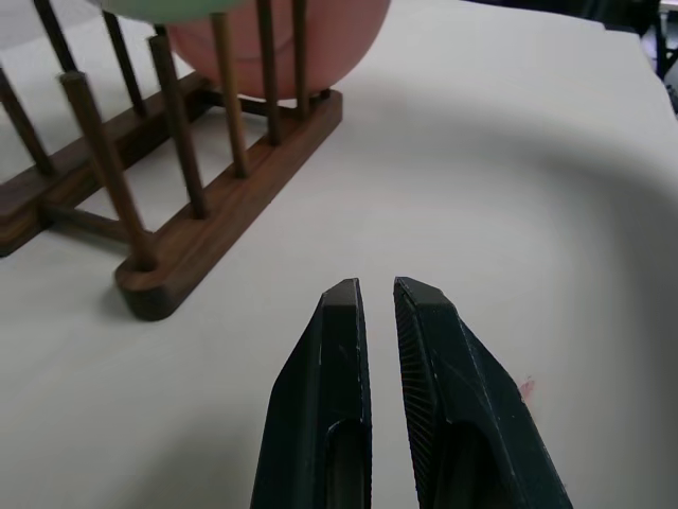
> Tell me how far it is between the surface at x=114, y=339 and the surface at x=176, y=124. Report lengths in cm. Just the number.
9.4
> Tell me how far it is between the surface at x=367, y=483 and the surface at x=81, y=283. Report lengths in cm. Just the number.
18.2
> Tell me how far it is between the surface at x=621, y=251 and the surface at x=22, y=121. Report lengths in cm. Just the number.
33.2
> in the picture how much farther away the surface at x=114, y=339 is than the surface at x=367, y=483
Report lengths in cm. Just the number.
11.0
> Need to know the nearer one: the surface at x=176, y=124 or the surface at x=22, y=121.
surface at x=176, y=124
> What's the camera depth reading for the surface at x=81, y=283? Report lengths in cm. Just the number.
19.4
